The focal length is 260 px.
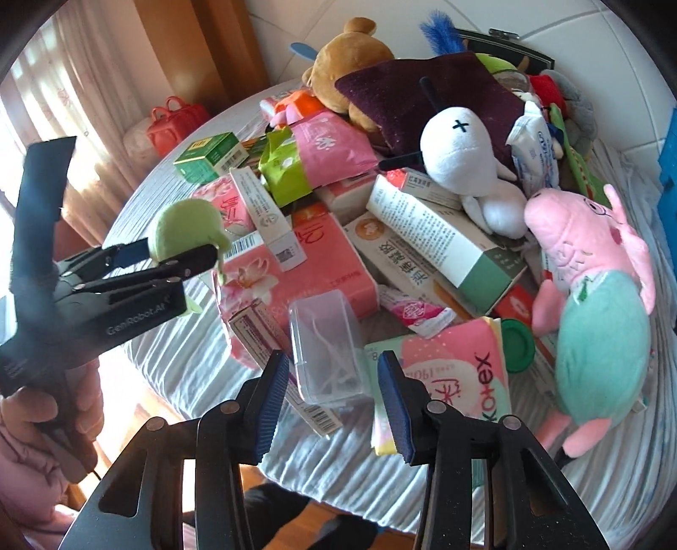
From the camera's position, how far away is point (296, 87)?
1.875 feet

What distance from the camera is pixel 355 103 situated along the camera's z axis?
205mm

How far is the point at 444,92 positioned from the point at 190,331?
362 millimetres

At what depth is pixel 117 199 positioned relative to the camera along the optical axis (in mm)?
989

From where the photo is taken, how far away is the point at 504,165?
182 millimetres

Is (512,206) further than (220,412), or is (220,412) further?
(512,206)

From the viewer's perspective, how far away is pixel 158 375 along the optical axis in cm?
21.7

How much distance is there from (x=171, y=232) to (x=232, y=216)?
0.285 ft

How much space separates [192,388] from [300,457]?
120mm

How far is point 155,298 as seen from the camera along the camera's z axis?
103 mm

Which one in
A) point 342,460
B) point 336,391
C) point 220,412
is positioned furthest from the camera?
point 342,460

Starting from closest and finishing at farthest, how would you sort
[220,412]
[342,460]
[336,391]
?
[220,412] → [336,391] → [342,460]

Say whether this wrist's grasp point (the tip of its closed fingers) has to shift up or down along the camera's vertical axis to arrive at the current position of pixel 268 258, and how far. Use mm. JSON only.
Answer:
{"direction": "up", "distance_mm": 59}

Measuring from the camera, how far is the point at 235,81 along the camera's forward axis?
0.622 m

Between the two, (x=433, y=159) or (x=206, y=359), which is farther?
(x=206, y=359)

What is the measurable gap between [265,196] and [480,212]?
0.175 meters

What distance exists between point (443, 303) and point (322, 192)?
145 millimetres

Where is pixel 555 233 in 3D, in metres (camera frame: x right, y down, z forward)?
(0.157, -0.038, 0.132)

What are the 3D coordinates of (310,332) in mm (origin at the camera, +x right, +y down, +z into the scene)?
(-11, 22, 130)

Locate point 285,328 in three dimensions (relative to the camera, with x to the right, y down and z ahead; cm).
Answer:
(-3.1, 2.7, 16.9)

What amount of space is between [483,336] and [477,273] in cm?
5.3

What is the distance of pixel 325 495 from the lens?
0.149 m

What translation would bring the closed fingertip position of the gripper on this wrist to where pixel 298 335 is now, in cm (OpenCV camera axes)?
(-1.9, -1.2, 0.1)

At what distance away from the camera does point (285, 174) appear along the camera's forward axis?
0.210 metres

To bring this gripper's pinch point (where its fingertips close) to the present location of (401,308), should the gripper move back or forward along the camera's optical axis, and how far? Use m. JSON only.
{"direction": "forward", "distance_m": 0.041}

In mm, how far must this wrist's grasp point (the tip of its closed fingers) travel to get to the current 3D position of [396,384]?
47
